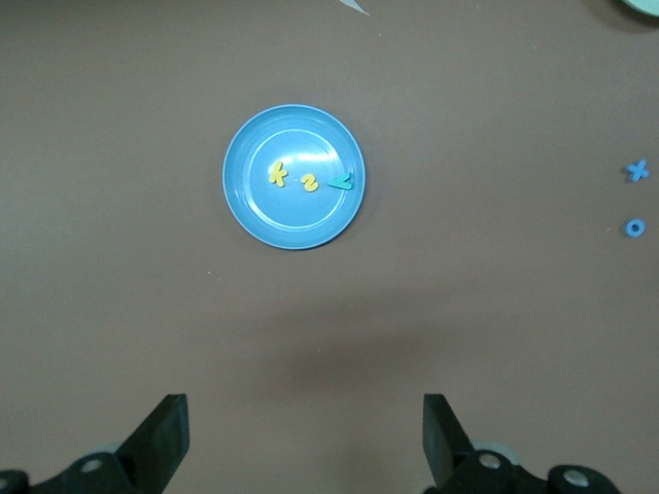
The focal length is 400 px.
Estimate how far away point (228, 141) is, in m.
0.572
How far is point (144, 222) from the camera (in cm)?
58.9
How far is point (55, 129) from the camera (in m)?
0.576
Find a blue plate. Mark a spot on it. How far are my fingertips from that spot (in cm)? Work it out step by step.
Where the fingertips would meet: pixel (307, 402), depth ~ 16.4 cm
Blue plate: pixel (293, 174), depth ~ 56.9 cm
Forward = object depth - fingertip depth = 56.9 - 16.4 = 40.5 cm
Right of the fingertips ~ -4.5 cm
Down from the fingertips ~ -17.2 cm
Distance = sqrt(forward**2 + right**2 + down**2) = sqrt(40.5**2 + (-4.5)**2 + (-17.2)**2) = 44.2 cm
